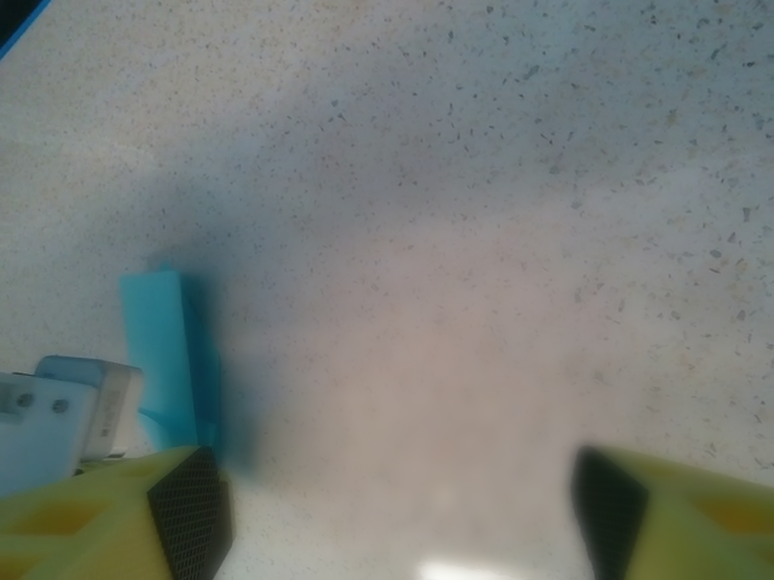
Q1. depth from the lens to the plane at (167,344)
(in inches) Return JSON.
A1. {"answer_in": 12.2}

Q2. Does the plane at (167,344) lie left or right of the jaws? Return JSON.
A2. {"answer": "left"}

